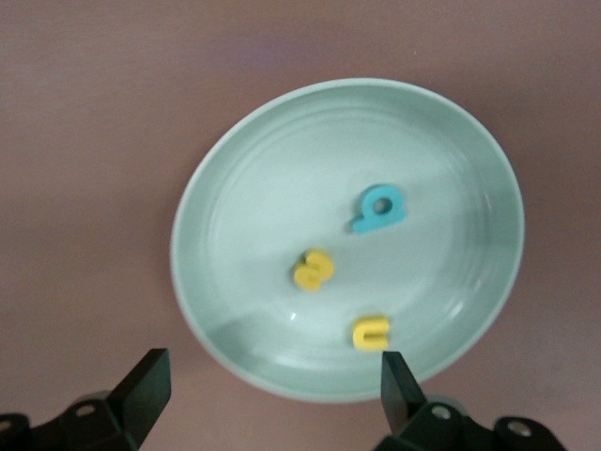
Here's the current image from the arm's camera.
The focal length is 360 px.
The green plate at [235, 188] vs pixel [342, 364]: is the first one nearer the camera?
Yes

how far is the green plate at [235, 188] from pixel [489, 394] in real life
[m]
I'd say 0.254 meters.

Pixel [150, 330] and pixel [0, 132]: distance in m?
Just about 0.141 meters.

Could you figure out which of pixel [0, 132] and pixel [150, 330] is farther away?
Pixel [150, 330] is the farther one.

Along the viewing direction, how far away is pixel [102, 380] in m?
It's 0.251 meters away.

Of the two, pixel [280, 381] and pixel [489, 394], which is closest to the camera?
Pixel [280, 381] sits closer.

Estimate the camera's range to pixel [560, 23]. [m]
Estimated at 0.191 meters.

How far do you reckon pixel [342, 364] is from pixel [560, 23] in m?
Best guess: 0.237 meters.

